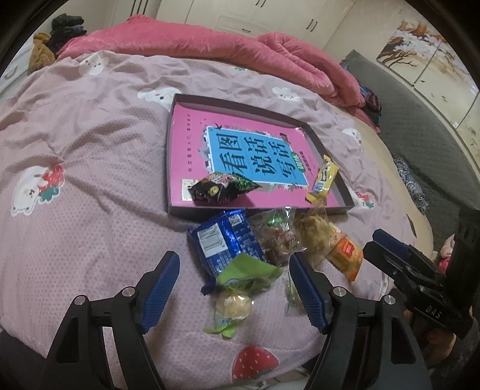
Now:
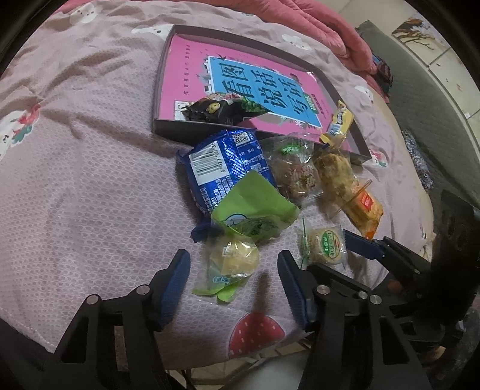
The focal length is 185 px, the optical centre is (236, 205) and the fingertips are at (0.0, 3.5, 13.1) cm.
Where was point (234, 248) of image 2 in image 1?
[233, 300]
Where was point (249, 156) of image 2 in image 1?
[241, 233]
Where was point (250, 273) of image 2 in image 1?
[246, 316]
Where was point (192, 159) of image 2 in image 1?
[200, 237]
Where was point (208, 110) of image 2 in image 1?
[209, 192]
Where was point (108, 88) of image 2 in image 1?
[125, 164]
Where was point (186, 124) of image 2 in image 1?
[194, 209]
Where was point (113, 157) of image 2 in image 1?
[138, 232]
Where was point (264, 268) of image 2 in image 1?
[257, 312]
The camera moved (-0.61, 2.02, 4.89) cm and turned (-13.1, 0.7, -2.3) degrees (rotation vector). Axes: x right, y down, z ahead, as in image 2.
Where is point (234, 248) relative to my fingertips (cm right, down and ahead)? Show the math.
Match in image 1: (233, 300)
Lens distortion: small
Without the rotation = (233, 300) rotated by (13.1, -0.7, 2.3) degrees = (228, 251)
Shift in x = 228 - 234 = -6 px, too small to triangulate
Depth ≈ 11.4 cm
Right of the camera = (x - centre x) * depth / focal length = (234 - 236) * 11.4 / 185 = -0.1 cm
Down from the camera = (y - centre y) * depth / focal length = (248 - 205) * 11.4 / 185 = 2.6 cm
Offset = (right, down, depth) - fingertips = (-0.1, 2.6, 11.4) - (0.0, 3.5, 13.1) = (-0.1, -0.9, -1.7) cm
If I closed now, would that point be between the fingertips? maybe
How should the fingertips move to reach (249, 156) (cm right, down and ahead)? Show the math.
Match in image 1: (241, 233)
Lens distortion: small
Without the rotation = (241, 233) rotated by (13.1, -0.7, 2.3) degrees = (238, 191)
Shift in y = 191 - 156 = 35 px
Pixels from centre = 191 - 205 = -14 px
Depth = (focal length * move down - pixels from centre * move ahead) / shift = (185 * 2.02 - (-14) * 4.89) / 35 = (373.7 - (-68.46)) / 35 = 442.16 / 35 = 12.6 cm
Right of the camera ≈ 0.9 cm
Down from the camera ≈ -3.5 cm
Offset = (right, down, depth) - fingertips = (0.9, -3.5, 12.6) - (0.0, 3.5, 13.1) = (0.9, -7.0, -0.5) cm
If I closed now, would that point be between the fingertips? no
